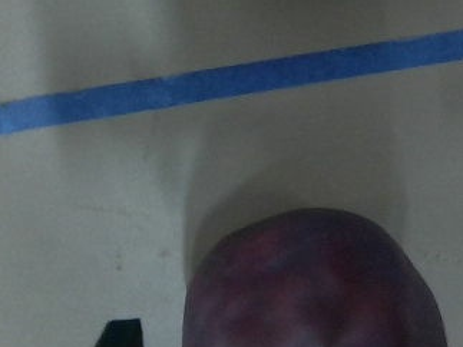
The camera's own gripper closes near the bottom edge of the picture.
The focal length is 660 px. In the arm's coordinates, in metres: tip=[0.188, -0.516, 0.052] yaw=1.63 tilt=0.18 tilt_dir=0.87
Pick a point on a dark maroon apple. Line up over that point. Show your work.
Dark maroon apple: pixel (313, 337)
Where the gripper would land: (342, 331)
Gap right in the picture ~ -0.008 m
Gap up in the picture ~ 0.000 m
Picture right, in the arm's axes = (cos(yaw), sin(yaw)) = (cos(1.63), sin(1.63)) = (-0.059, 0.998)
Picture up, in the arm's axes = (-sin(yaw), cos(yaw)) = (-0.998, -0.059)
Move = gap right * picture right + gap up * picture up = -0.008 * (-0.059, 0.998) + 0.000 * (-0.998, -0.059) = (0.000, -0.008) m
New position = tip + move = (0.188, -0.516) + (0.000, -0.008) = (0.188, -0.524) m
Distance to move = sqrt(0.000**2 + (-0.008)**2) = 0.008 m
Lined up already (within 0.02 m)? 0.008 < 0.02, so yes
